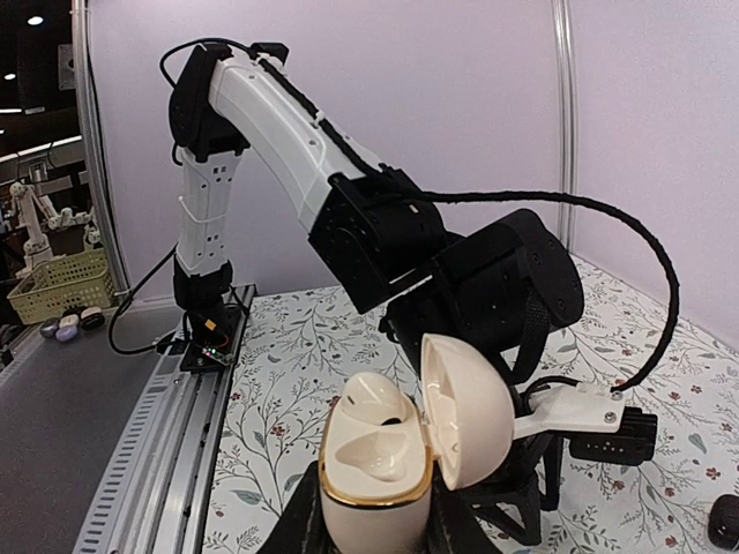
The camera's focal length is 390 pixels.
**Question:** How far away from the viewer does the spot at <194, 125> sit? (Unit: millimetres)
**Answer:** Maybe 336 millimetres.

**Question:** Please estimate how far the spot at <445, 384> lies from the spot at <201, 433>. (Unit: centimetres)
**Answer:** The distance is about 40.6 centimetres.

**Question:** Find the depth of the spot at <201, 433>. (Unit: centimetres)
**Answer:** About 39.5 centimetres from the camera.

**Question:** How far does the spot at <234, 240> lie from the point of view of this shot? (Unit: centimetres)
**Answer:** I'd say 77.3 centimetres.

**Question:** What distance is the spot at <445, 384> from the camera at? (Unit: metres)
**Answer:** Looks like 0.083 metres.

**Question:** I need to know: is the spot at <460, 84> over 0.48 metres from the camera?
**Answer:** Yes

